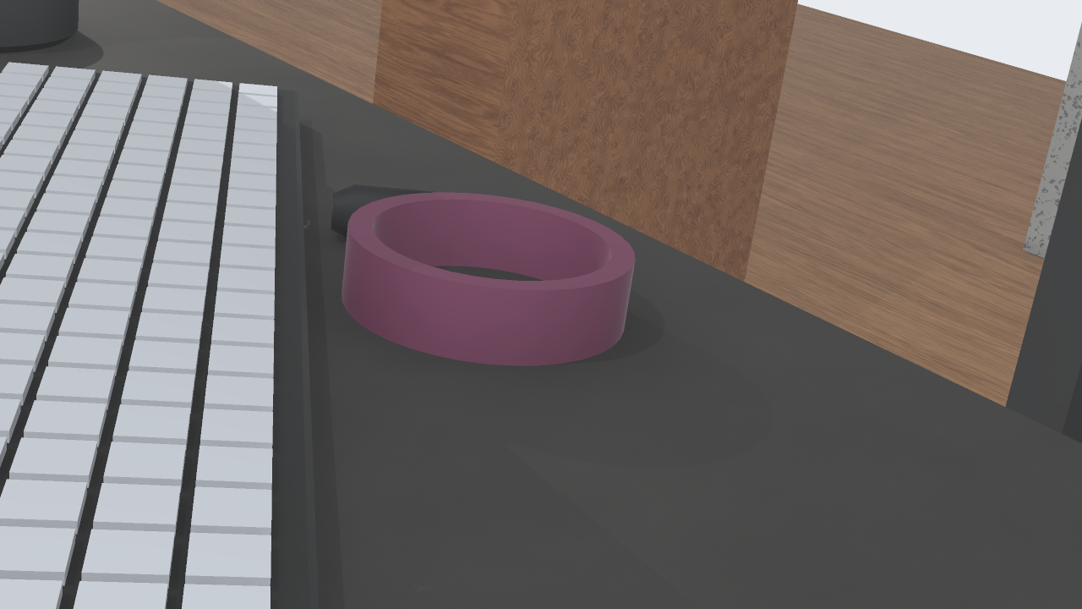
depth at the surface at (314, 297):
47.4 centimeters
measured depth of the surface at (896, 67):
484.3 centimeters
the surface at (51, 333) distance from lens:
38.8 centimeters
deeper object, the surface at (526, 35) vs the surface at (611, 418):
the surface at (526, 35)
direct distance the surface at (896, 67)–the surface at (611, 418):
463.3 centimeters
